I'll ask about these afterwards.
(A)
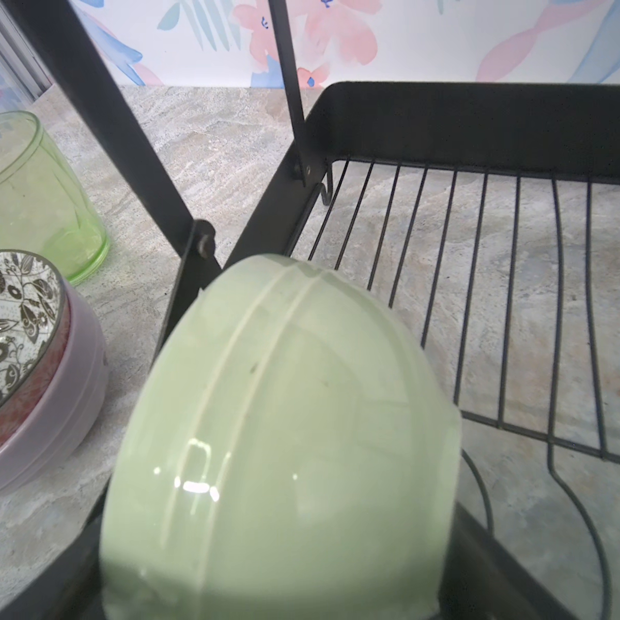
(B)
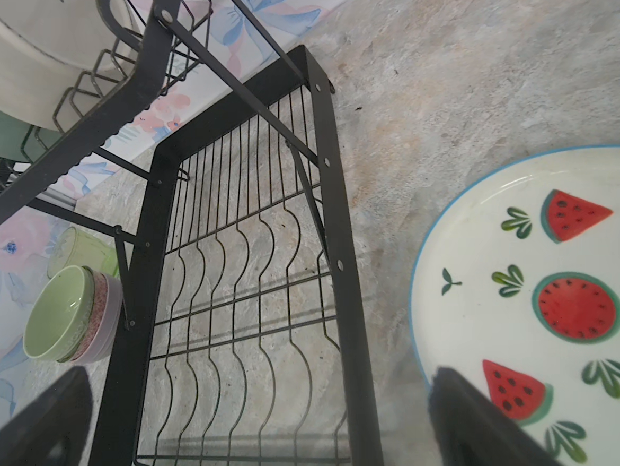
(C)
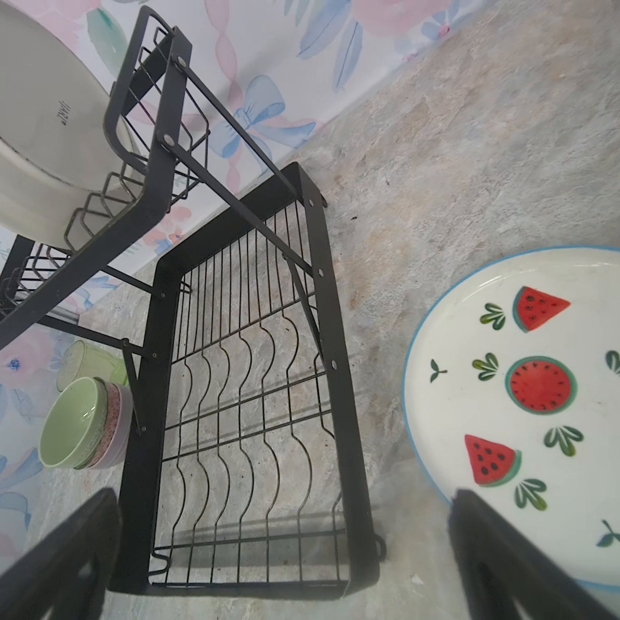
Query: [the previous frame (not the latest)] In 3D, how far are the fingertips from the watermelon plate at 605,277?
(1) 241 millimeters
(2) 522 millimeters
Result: (1)
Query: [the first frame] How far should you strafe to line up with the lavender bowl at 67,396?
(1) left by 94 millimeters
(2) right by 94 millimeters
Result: (1)
